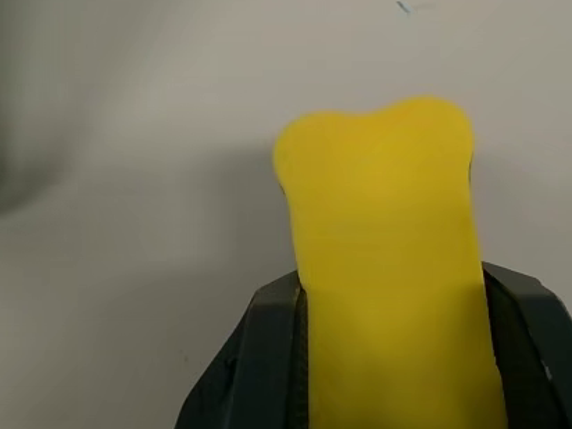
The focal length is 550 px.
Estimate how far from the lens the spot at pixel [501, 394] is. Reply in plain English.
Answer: Roughly 7.6 centimetres.
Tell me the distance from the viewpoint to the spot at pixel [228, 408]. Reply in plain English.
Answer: It's about 6.3 centimetres away.
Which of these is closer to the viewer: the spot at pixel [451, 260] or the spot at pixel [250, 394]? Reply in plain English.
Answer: Should be the spot at pixel [250, 394].
